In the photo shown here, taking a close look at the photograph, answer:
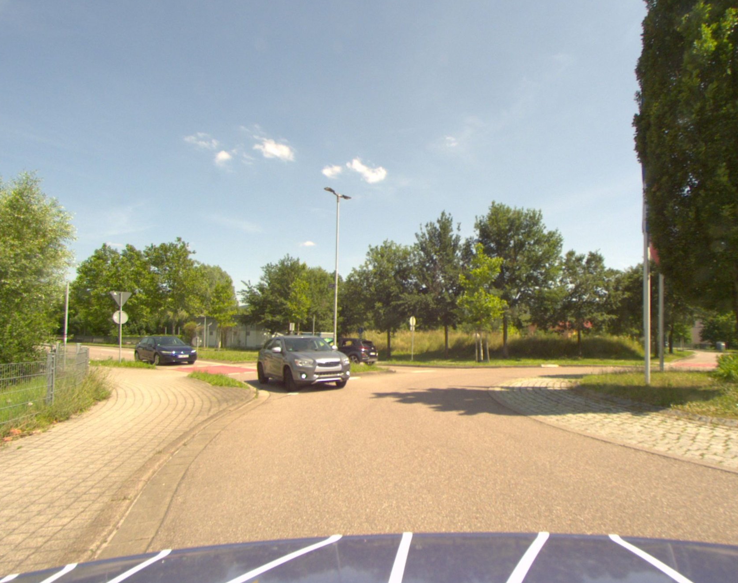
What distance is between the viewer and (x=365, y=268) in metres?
33.1

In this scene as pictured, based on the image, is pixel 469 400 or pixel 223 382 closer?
pixel 469 400

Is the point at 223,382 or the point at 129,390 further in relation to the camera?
the point at 223,382

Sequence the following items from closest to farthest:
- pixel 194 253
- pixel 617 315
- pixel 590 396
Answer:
pixel 590 396, pixel 617 315, pixel 194 253

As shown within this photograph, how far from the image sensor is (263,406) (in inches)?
378

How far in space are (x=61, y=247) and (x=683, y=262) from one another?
18.1 metres

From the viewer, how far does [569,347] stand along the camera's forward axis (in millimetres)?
33428

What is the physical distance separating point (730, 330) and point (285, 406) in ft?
288

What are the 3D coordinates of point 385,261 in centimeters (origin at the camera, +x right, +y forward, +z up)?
(158, 3304, 234)

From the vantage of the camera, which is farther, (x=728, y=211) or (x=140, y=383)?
(x=140, y=383)

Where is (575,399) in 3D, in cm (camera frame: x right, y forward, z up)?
(492, 887, -254)

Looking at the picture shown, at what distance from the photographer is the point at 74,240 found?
50.5 feet

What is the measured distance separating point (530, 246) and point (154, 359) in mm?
26574

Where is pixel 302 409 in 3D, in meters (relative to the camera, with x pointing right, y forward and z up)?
(-1.43, 8.99, -2.64)

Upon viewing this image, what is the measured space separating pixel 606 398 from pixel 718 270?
329cm

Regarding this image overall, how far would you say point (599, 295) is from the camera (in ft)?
101

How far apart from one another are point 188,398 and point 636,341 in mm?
39667

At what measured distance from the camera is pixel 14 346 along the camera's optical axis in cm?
1254

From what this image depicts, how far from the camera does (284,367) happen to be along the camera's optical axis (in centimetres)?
1156

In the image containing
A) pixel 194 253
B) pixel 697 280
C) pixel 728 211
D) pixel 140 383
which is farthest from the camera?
pixel 194 253

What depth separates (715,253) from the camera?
6.62m

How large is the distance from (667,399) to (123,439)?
9955mm

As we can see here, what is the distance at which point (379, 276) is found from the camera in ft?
115
